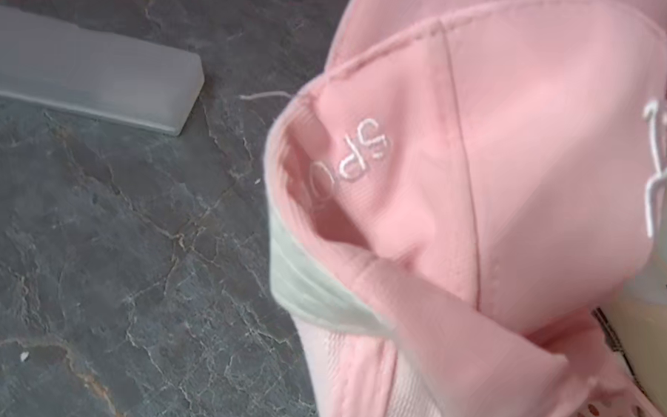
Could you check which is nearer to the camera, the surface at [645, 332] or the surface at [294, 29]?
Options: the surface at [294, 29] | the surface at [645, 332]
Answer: the surface at [645, 332]
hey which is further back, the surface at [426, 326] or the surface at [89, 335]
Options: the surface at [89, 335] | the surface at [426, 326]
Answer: the surface at [89, 335]
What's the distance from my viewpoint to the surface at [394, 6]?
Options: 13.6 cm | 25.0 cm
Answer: 13.6 cm
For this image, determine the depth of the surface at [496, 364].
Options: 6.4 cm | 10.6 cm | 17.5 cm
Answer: 10.6 cm
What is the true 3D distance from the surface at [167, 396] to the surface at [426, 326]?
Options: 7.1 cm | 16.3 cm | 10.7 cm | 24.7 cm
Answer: 24.7 cm
